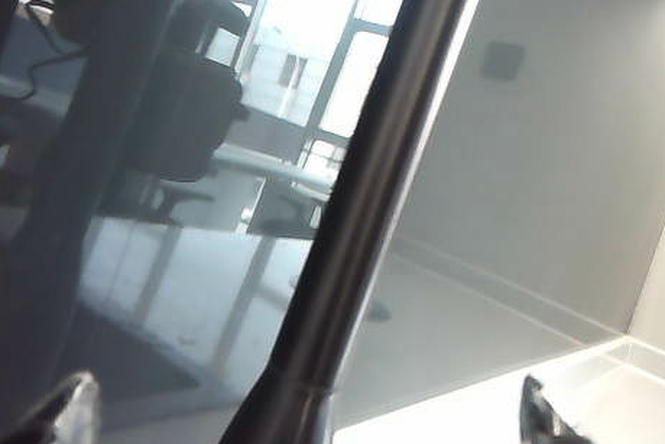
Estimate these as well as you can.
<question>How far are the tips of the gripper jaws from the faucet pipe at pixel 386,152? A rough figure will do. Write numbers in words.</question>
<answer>Four inches.</answer>
